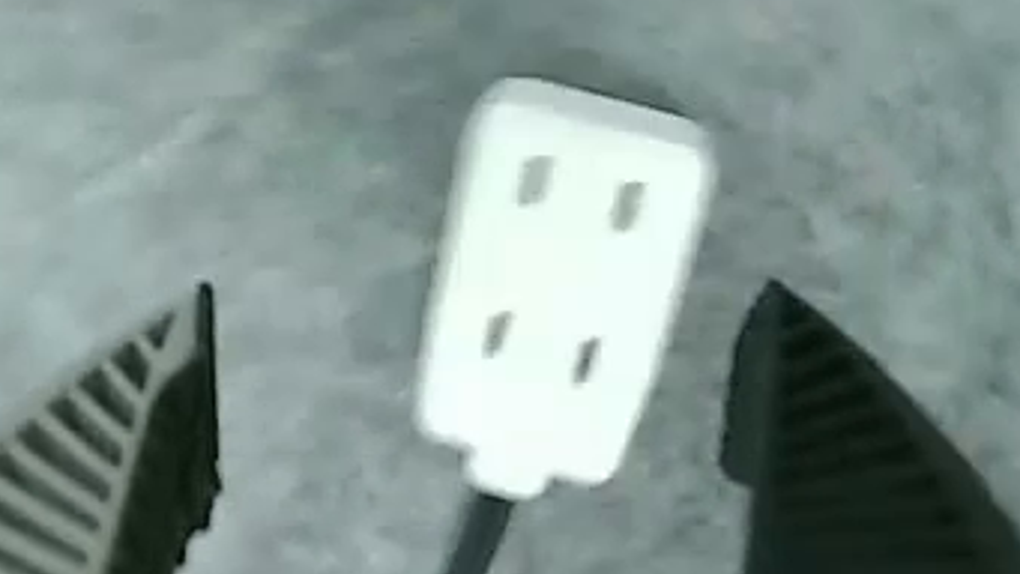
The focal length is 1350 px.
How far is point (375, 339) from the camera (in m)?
0.188
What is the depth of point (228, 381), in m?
0.193
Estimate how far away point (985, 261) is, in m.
0.174
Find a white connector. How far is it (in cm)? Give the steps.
Pixel: (578, 207)
Endpoints: (505, 494), (603, 99)
Span in the image = sqrt((603 - 505)^2 + (494 - 99)^2) = 407 px
Actual span: about 5.0 cm
Distance from the camera = focal length * actual span / span in the image = 1350 * 5.0 / 407 = 16.6 cm
